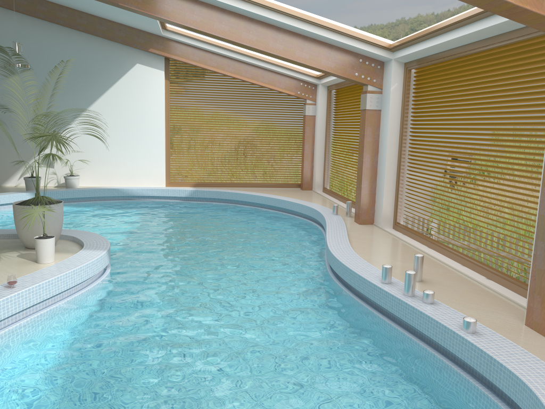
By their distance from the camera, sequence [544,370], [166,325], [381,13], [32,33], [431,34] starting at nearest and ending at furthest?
[544,370], [166,325], [431,34], [32,33], [381,13]

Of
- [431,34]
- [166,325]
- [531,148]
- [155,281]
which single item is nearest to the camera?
[166,325]

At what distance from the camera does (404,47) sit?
781 centimetres

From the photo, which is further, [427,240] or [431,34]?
[427,240]

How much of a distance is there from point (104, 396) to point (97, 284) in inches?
107

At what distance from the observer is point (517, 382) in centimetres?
343

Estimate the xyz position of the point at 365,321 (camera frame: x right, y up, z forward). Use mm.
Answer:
(1022, -1278, 5165)

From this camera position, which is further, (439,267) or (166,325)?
(439,267)

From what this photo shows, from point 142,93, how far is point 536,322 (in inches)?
451

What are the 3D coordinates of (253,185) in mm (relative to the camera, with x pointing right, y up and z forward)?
(-570, 586, 14235)

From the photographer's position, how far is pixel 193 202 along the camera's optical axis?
12806mm

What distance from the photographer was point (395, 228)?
344 inches

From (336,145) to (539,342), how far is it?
31.3 feet

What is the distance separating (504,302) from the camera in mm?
5128

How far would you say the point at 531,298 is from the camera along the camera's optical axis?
14.6 feet

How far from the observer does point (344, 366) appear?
13.7ft

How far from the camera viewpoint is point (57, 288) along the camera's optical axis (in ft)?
17.5

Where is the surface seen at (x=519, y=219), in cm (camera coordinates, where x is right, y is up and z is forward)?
(743, -46, 1422)

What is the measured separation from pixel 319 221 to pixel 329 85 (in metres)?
4.81

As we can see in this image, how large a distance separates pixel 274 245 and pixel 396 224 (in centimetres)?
231

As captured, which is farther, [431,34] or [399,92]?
[399,92]

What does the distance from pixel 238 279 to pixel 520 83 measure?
14.3 ft

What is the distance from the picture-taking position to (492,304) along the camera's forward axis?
507 cm
